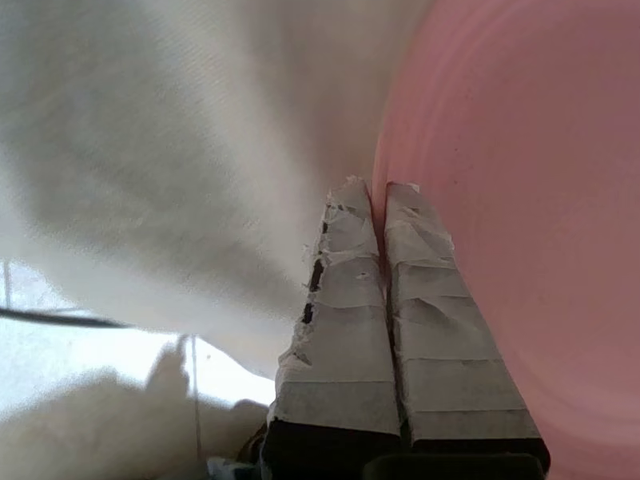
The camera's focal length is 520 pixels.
Say the depth of the point at [177, 446]. Use mm. Roughly is fine. Number only. -> 606
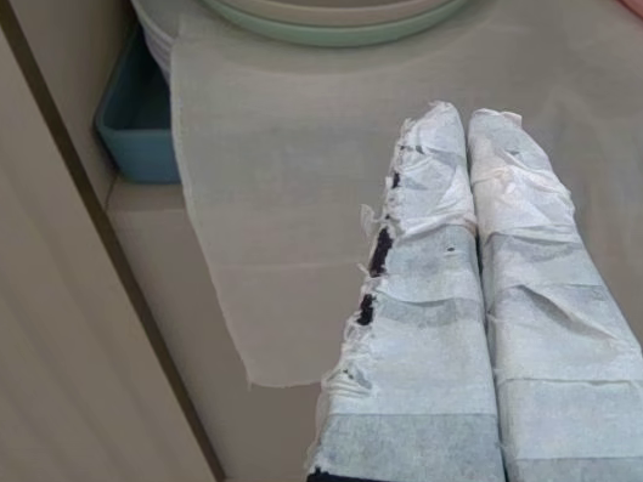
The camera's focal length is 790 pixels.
Say the depth of the point at [7, 170]. Use mm. Roughly is fine. Number only. -> 419
